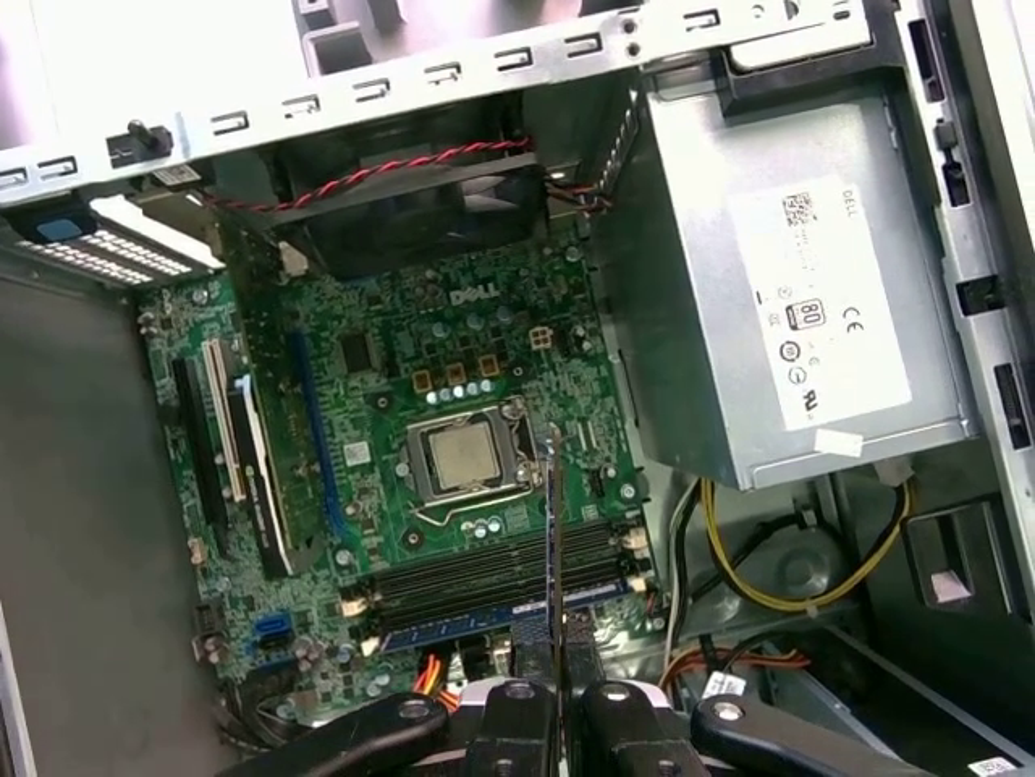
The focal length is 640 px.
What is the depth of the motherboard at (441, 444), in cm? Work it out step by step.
Real span ≈ 24.2 cm
Opposite edges: (179, 489), (621, 414)
Apparent span = √((621 - 179)² + (489 - 414)²) = 448 px
Distance = focal length × real span / apparent span = 640 × 24.2 / 448 = 34.6 cm
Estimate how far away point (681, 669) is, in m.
0.318
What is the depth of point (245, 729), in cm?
29.8
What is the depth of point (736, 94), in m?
0.201
